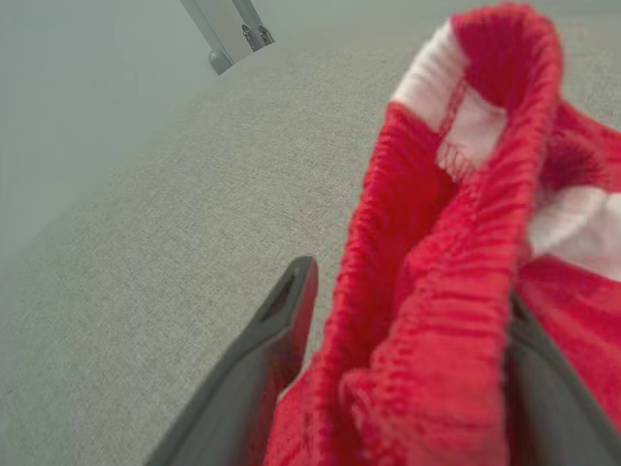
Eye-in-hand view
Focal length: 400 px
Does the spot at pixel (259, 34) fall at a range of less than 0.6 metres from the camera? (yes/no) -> no
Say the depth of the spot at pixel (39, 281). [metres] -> 0.362
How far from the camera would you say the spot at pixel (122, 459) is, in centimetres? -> 20.1
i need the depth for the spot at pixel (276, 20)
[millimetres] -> 938
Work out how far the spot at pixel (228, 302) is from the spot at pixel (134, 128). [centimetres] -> 77.7
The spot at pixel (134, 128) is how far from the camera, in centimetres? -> 89.2
